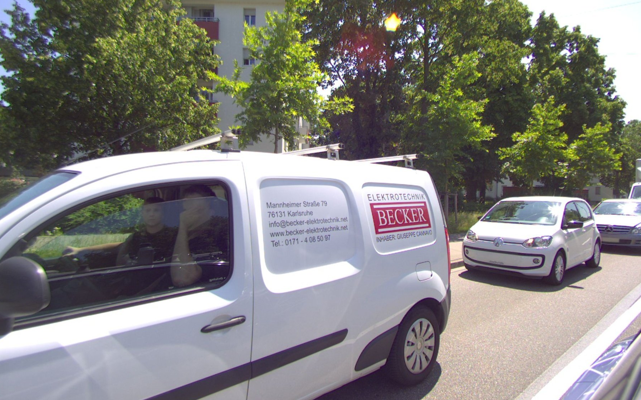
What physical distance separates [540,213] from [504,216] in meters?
1.03

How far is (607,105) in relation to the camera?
32942 millimetres

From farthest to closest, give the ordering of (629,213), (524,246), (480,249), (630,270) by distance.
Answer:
(629,213) → (630,270) → (480,249) → (524,246)

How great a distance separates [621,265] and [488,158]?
18913 mm

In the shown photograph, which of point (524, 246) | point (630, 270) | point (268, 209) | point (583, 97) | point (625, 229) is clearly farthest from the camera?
point (583, 97)

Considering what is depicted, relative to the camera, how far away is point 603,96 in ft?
106

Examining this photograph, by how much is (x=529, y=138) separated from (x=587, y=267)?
39.5ft

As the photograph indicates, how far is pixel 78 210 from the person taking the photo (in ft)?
4.86

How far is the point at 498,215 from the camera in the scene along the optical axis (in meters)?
8.36

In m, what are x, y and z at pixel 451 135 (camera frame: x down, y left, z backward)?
(-2.32, -4.88, -13.34)

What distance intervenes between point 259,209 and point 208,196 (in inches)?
13.9

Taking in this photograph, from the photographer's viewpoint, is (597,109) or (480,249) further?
(597,109)

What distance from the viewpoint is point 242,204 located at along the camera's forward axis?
1.89 meters

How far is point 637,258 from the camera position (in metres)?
8.72

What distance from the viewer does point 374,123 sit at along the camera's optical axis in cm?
1594

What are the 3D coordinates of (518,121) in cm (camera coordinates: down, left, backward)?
(-503, -1310, -2368)

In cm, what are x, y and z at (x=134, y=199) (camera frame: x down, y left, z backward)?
(0, 87, -165)

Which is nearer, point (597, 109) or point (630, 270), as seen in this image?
point (630, 270)

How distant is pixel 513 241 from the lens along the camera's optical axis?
20.7ft

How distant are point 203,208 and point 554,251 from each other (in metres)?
6.05

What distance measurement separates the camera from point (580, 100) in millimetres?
31807

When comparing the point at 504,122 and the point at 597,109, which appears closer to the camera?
the point at 504,122

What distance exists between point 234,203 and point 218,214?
0.16m
